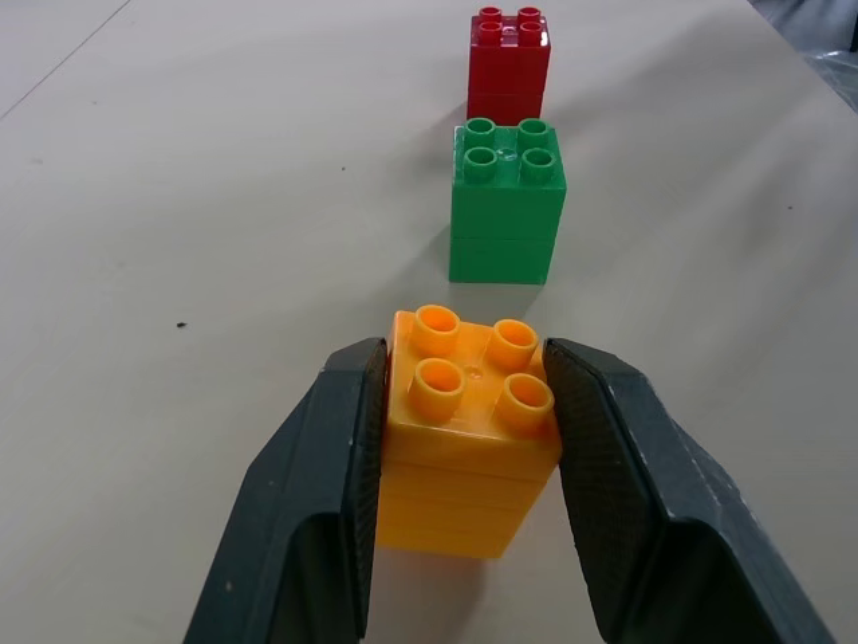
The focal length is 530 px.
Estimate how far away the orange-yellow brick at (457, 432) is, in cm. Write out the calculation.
True size ≈ 3.0 cm
Opposite edges: (385, 427), (559, 441)
Size in pixels = sqrt((559 - 385)^2 + (441 - 427)^2) = 175 px
Distance = focal length * true size / size in pixels = 530 * 3.0 / 175 = 9.1 cm
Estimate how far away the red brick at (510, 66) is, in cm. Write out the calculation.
True size ≈ 3.1 cm
Opposite edges: (469, 64), (548, 68)
Size in pixels = sqrt((548 - 469)^2 + (68 - 64)^2) = 79 px
Distance = focal length * true size / size in pixels = 530 * 3.1 / 79 = 20.8 cm
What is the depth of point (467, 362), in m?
0.10
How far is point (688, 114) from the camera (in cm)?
23.0
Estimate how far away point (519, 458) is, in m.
0.09
